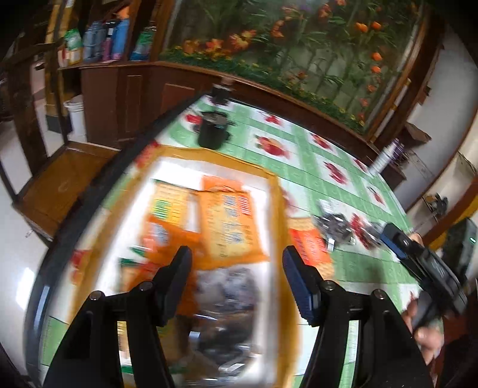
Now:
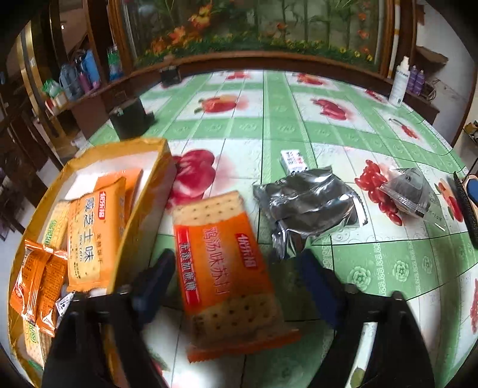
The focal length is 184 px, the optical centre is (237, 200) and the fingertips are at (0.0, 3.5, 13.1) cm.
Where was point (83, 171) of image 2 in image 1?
[174, 160]
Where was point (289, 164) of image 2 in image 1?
[326, 208]
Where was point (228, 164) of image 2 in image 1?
[293, 199]
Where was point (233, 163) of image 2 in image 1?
[295, 199]
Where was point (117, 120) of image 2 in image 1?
[207, 129]
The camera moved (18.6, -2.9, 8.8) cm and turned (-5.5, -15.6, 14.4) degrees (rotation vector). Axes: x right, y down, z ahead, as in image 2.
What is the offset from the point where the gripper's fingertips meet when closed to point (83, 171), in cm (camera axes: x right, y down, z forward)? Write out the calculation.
In image 1: (174, 160)
Lens distortion: too large to triangulate
Estimated depth ≈ 18.9 cm
Right of the camera ≈ -21.7 cm
Down from the camera ≈ -4.1 cm
From the fingertips = (right, down, depth) − fingertips = (-21.7, -4.1, 18.9) − (0.0, 3.5, 13.1) = (-21.7, -7.6, 5.8) cm
Between the fingers? no
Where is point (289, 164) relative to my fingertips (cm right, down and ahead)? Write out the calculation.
In image 1: (326, 208)
Lens distortion: too large to triangulate
Estimated depth ≈ 16.8 cm
Right of the camera ≈ 5.0 cm
Down from the camera ≈ -3.5 cm
From the fingertips = (right, down, depth) − fingertips = (5.0, -3.5, 16.8) − (0.0, 3.5, 13.1) = (5.0, -7.0, 3.7) cm
Between the fingers? no
